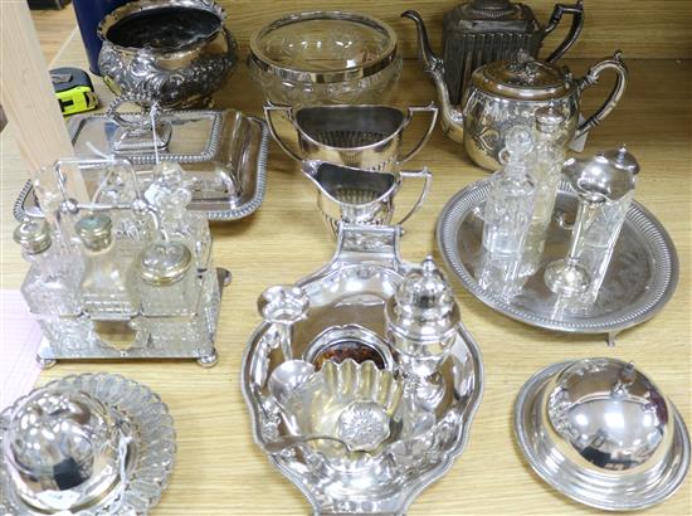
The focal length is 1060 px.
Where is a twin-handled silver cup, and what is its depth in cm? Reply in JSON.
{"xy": [351, 134], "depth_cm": 119.2}
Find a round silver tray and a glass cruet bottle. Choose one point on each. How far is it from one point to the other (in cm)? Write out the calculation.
Round silver tray: at (535, 302), depth ≈ 109.0 cm
Glass cruet bottle: at (508, 214), depth ≈ 111.3 cm
Gap across the image ≈ 9.4 cm
Depth gap = 111.3 − 109.0 = 2.3 cm
Straight-line distance = √(gap across the image² + depth gap²) = √(9.4² + 2.3²) = 9.7 cm
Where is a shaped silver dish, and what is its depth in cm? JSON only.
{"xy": [193, 157], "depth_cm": 118.5}
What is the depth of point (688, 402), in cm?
101.4
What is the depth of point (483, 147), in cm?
124.1
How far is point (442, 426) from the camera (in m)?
0.975
